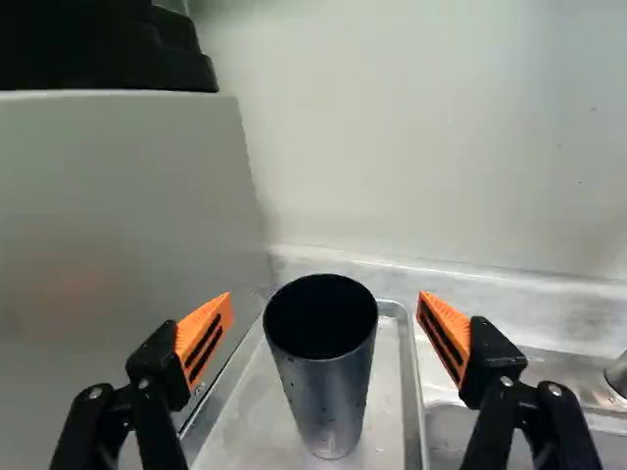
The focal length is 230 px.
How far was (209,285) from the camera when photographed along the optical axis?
25.1 centimetres

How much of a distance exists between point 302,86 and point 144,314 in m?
0.310

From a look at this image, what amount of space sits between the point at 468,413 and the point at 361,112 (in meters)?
0.390

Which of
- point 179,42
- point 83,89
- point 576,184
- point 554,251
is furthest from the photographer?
point 554,251

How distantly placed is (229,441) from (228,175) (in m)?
0.287

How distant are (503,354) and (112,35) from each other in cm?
30.2

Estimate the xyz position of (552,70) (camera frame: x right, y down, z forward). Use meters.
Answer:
(0.235, -0.181, 0.233)

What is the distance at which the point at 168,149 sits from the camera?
191 mm

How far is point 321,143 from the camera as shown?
1.089 ft

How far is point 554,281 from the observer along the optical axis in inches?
12.62

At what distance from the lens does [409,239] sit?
1.195 feet

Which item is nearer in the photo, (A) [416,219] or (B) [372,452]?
(B) [372,452]

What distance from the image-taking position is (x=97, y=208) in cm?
14.8

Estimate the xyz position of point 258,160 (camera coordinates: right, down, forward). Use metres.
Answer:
(-0.104, -0.136, 0.369)

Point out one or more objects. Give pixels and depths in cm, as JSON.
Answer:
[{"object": "dark metallic cup", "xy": [331, 392], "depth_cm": 16.5}, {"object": "metal tray", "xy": [389, 392], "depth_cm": 28.0}]

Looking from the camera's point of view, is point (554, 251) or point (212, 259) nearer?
point (212, 259)

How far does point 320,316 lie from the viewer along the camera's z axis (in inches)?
9.14

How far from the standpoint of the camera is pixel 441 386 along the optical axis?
11.64 inches
